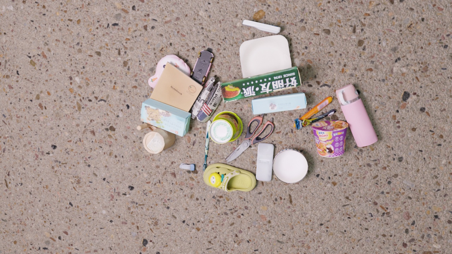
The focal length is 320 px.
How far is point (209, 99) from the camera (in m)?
1.082
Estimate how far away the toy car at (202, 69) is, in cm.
111.6
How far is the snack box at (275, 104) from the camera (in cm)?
106.8
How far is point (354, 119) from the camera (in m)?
0.995
